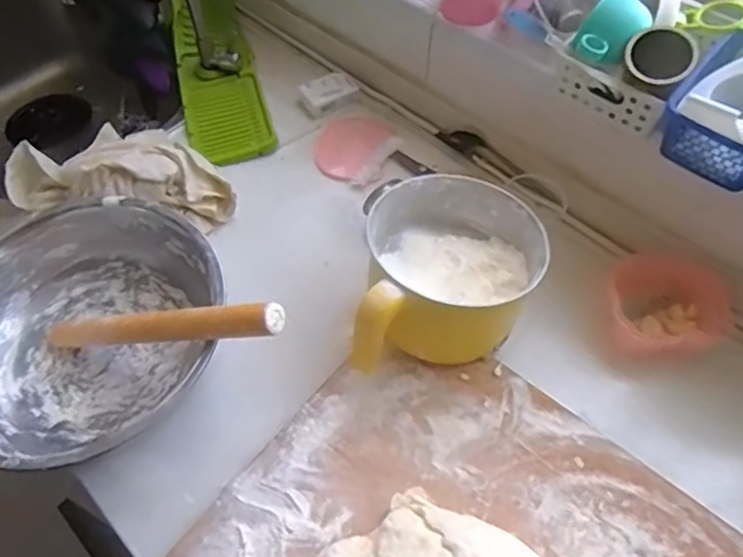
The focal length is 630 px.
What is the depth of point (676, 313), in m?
0.633
